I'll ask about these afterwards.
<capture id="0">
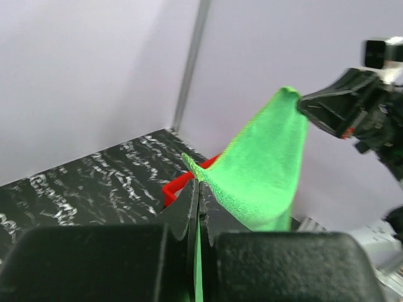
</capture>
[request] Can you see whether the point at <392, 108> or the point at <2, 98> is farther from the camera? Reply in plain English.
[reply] That's the point at <2, 98>.
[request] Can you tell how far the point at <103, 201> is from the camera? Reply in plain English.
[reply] It's 778 mm away.
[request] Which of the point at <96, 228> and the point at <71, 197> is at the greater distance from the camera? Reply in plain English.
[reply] The point at <71, 197> is farther.
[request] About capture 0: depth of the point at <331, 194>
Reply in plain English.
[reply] I'd estimate 889 mm.
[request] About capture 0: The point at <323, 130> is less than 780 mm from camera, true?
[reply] yes
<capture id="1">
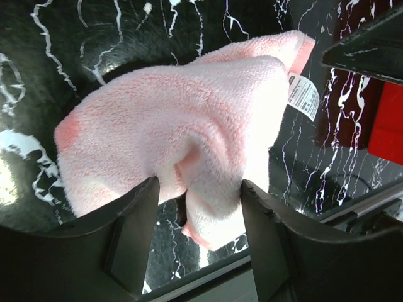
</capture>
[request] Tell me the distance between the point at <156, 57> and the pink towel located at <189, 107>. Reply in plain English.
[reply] I'd say 58 mm.
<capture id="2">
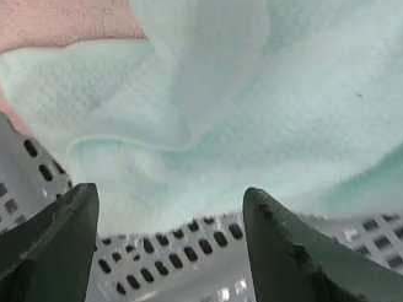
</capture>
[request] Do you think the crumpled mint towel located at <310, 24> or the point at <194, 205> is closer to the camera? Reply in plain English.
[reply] Pretty sure it's the crumpled mint towel located at <310, 24>.
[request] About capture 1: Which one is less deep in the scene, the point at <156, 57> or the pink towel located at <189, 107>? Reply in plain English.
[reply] I'd say the pink towel located at <189, 107>.
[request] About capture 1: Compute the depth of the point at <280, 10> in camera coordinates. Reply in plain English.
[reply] The camera is 221 mm from the point at <280, 10>.
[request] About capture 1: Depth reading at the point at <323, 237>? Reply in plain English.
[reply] I'd estimate 63 mm.
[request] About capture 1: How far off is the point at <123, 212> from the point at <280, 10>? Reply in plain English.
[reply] I get 224 mm.
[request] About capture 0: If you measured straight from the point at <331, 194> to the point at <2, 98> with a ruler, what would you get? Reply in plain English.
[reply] I'd say 1050 mm.
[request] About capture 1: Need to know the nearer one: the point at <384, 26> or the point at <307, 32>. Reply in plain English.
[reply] The point at <384, 26>, it seems.
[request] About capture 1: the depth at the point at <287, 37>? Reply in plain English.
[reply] It's about 221 mm away.
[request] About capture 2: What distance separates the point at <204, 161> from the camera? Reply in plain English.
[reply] I'd estimate 228 mm.
